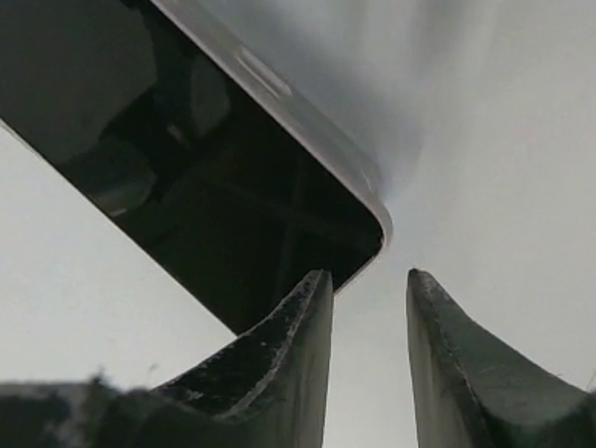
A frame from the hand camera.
The distance between the lens and the point at (345,224) is 19 cm.
When the point at (360,395) and the point at (336,100) are compared by camera distance, the farther is the point at (360,395).
As far as I can tell, the point at (88,83) is 19 cm from the camera.
Measured from the camera, the point at (29,286) is 26 cm away.
